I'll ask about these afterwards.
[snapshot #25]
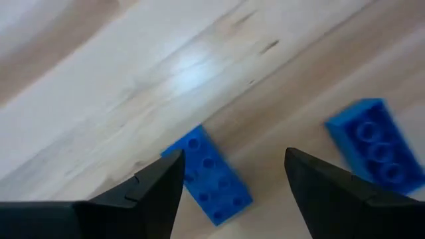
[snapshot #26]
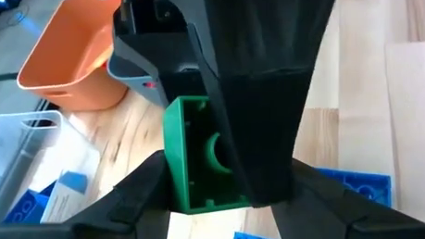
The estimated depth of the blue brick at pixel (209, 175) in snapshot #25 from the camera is 14.6 cm.
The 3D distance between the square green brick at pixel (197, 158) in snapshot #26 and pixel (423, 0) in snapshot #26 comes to 37.8 cm.
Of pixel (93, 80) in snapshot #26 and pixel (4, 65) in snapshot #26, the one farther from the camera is pixel (4, 65) in snapshot #26.
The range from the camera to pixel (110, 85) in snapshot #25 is 15.8 cm.
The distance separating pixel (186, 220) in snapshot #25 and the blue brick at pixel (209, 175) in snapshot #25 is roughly 4.9 cm.
